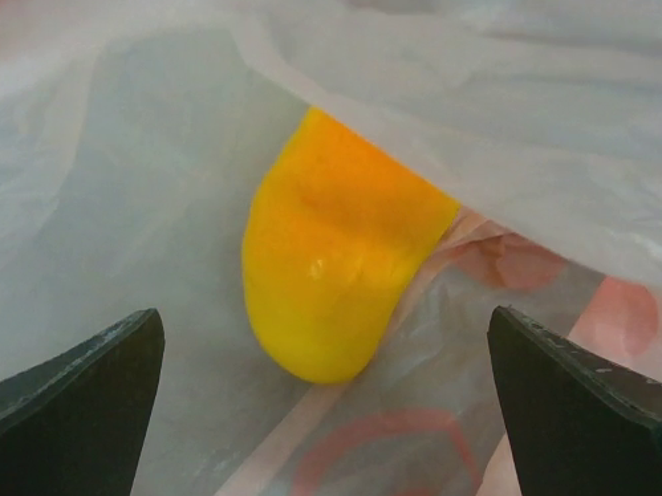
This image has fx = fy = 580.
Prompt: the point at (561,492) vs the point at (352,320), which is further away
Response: the point at (352,320)

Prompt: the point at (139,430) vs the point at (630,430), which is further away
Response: the point at (139,430)

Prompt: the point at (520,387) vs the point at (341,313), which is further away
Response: the point at (341,313)

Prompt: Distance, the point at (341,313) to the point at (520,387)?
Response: 6.5 cm

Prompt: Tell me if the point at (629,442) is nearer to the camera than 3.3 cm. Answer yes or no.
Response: no

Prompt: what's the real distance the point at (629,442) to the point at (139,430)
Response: 10.1 cm

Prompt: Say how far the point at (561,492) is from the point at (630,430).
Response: 3.0 cm

